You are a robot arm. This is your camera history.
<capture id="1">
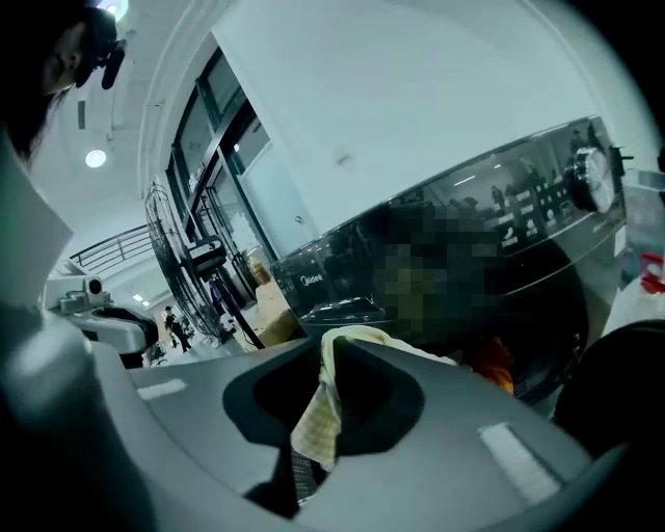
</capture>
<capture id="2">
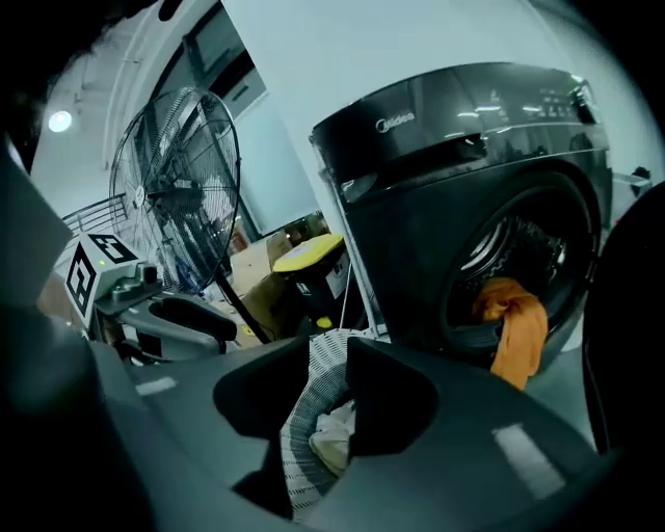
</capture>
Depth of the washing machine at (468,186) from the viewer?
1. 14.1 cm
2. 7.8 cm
1. 14.1 cm
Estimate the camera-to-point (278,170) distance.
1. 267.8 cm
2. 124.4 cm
2. 124.4 cm
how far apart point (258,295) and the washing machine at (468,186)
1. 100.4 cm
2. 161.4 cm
1. 100.4 cm
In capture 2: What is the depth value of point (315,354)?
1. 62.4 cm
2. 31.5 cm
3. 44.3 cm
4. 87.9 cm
3. 44.3 cm
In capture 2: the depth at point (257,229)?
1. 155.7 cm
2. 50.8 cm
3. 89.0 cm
1. 155.7 cm
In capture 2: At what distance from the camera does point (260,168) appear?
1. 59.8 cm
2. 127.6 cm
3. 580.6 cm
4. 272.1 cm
2. 127.6 cm
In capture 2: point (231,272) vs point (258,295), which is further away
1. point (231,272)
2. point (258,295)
1. point (231,272)
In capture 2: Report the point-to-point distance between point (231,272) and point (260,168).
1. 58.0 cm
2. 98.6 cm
2. 98.6 cm
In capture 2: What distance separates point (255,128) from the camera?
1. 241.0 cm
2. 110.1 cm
2. 110.1 cm
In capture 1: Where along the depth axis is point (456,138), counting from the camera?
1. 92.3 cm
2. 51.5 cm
2. 51.5 cm
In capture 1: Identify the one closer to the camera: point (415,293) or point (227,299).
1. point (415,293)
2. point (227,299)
1. point (415,293)
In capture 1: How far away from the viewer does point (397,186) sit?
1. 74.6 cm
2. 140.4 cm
1. 74.6 cm
